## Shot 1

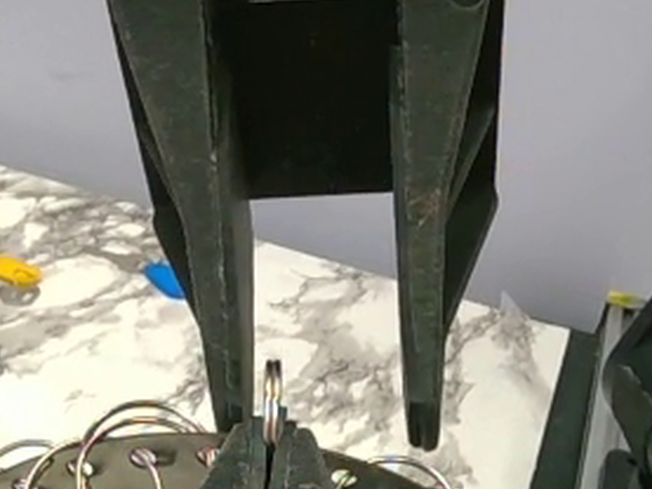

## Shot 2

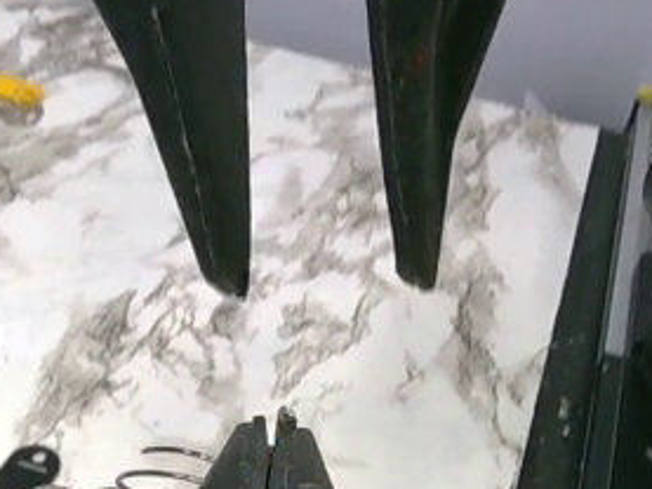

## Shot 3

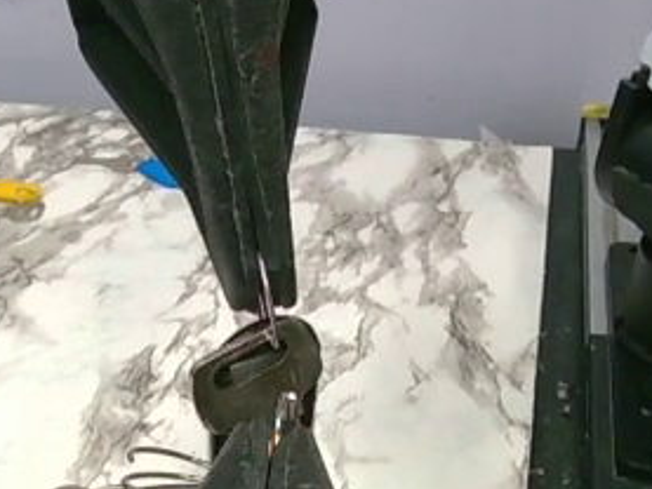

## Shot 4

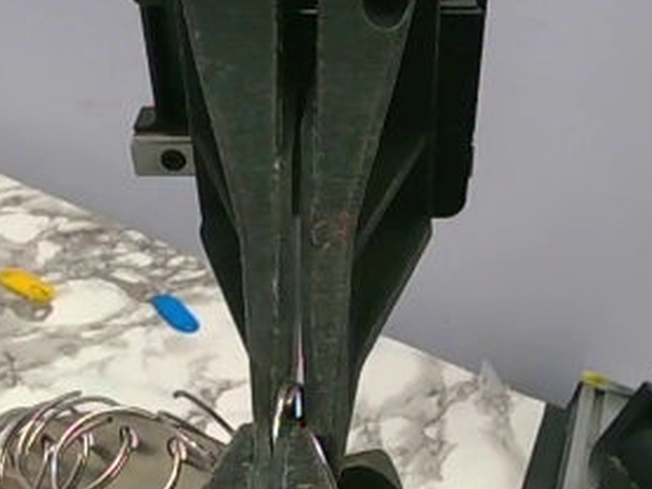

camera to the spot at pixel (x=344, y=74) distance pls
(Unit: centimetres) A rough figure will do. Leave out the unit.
16
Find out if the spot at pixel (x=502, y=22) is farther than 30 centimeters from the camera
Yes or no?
yes
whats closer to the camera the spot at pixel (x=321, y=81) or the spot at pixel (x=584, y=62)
spot at pixel (x=321, y=81)
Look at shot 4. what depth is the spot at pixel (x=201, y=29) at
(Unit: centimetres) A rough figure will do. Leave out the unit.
16
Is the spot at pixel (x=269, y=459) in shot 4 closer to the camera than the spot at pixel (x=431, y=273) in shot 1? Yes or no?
yes
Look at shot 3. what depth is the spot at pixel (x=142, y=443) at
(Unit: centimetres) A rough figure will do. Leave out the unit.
44
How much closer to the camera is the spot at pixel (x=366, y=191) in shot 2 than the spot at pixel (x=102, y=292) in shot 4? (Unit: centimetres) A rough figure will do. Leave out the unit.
11
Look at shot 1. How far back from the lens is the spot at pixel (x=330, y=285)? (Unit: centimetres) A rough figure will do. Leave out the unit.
68
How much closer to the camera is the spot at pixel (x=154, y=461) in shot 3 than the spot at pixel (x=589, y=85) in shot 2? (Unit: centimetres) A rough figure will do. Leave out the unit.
27
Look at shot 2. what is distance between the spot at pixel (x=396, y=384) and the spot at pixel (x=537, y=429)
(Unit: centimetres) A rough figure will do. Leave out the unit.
7
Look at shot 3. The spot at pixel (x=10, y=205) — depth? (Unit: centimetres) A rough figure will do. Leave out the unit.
64
